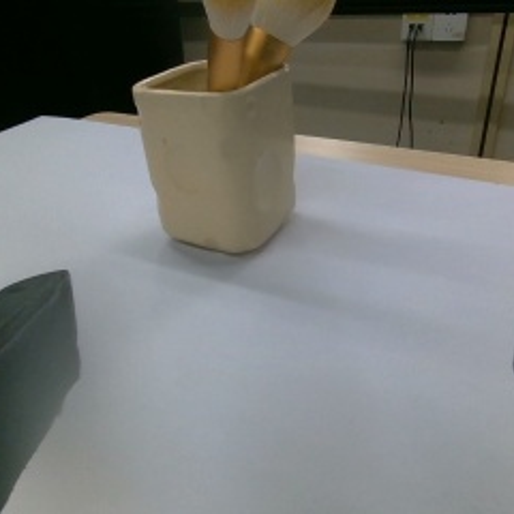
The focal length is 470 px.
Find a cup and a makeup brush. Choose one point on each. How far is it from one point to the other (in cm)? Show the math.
Cup: at (219, 135), depth ≈ 26.0 cm
Makeup brush: at (225, 71), depth ≈ 24.6 cm
Gap in the image plane ≈ 3.1 cm
Depth gap = 26.0 - 24.6 = 1.4 cm
Total distance = sqrt(gap in the image plane^2 + depth gap^2) = sqrt(3.1^2 + 1.4^2) = 3.4 cm
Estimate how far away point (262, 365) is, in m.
0.231
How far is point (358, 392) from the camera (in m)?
0.212
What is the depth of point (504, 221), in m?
0.322
